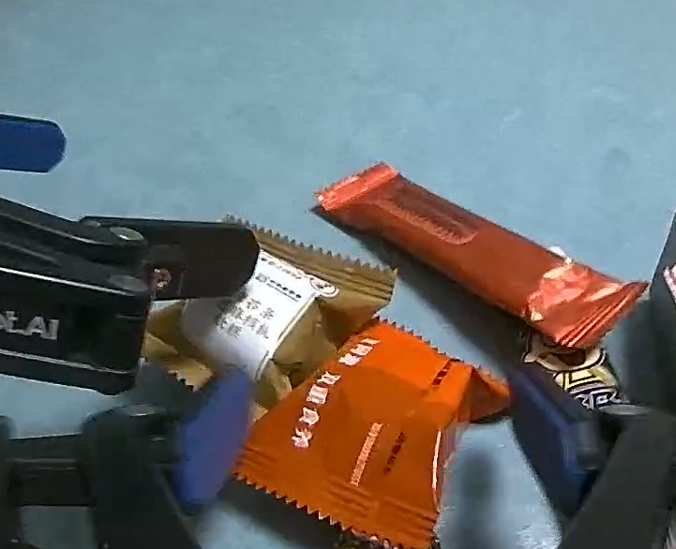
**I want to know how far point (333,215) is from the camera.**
Roughly 25.9 centimeters

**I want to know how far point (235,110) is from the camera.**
Roughly 31.9 centimeters

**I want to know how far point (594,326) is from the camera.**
Roughly 17.8 centimeters

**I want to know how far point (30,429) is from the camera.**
Roughly 20.5 centimeters

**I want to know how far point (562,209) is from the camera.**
Roughly 24.9 centimeters

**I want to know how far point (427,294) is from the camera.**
Roughly 22.8 centimeters

